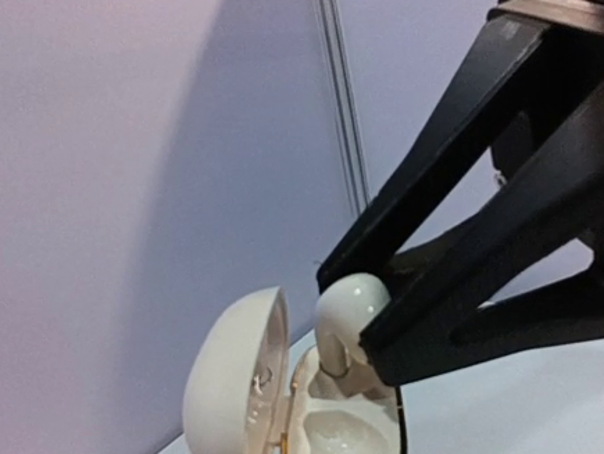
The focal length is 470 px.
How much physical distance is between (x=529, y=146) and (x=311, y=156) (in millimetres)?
760

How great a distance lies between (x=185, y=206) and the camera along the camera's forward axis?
64.0 cm

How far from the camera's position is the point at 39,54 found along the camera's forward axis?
1.517ft

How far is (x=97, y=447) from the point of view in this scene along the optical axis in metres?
0.524

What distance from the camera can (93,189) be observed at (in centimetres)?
53.1

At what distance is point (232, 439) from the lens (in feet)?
0.219

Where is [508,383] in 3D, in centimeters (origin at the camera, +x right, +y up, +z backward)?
(28.0, -21.2, -57.6)

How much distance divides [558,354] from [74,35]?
0.777 meters

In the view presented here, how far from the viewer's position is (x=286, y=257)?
806 millimetres

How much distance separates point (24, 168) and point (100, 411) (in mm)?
307

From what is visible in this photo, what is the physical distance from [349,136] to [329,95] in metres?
0.092

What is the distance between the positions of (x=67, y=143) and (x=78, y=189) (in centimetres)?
5.5

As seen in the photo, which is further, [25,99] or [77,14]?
[77,14]

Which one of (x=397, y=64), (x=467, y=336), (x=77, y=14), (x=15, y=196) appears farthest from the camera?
(x=397, y=64)

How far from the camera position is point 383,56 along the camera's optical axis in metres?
0.829

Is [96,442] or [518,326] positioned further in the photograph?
[96,442]

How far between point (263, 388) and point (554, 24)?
98mm

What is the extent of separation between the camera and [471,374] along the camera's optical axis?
616mm

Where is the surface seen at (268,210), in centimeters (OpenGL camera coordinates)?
(-5.4, 2.7, -77.0)

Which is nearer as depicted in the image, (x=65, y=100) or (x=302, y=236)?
(x=65, y=100)

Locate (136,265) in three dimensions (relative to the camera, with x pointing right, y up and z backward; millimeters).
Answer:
(-212, -47, -581)

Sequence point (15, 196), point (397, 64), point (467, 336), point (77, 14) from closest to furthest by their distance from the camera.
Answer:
point (467, 336), point (15, 196), point (77, 14), point (397, 64)

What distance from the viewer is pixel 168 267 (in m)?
0.621
